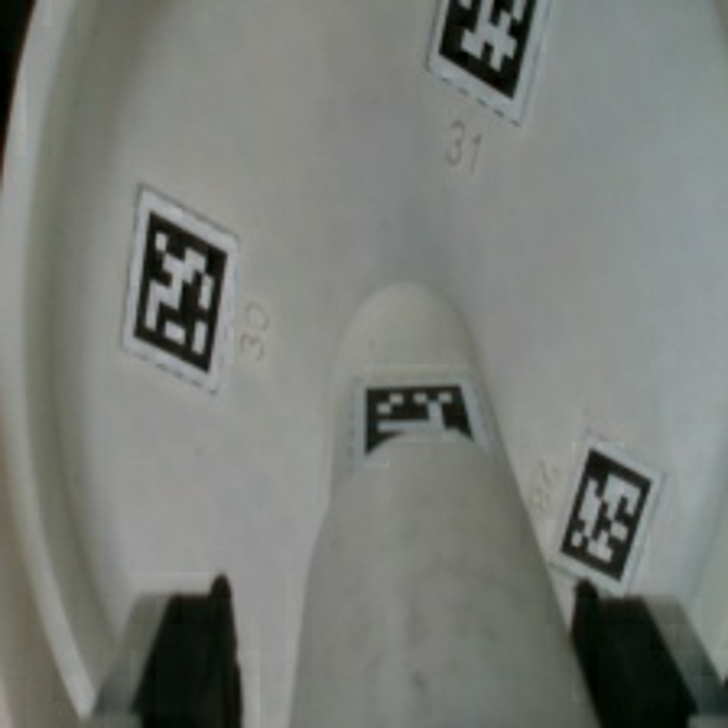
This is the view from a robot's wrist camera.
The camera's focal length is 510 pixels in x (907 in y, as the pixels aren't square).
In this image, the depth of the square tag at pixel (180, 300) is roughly 13.7 centimeters.
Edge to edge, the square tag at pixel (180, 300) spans 2.6 centimeters.
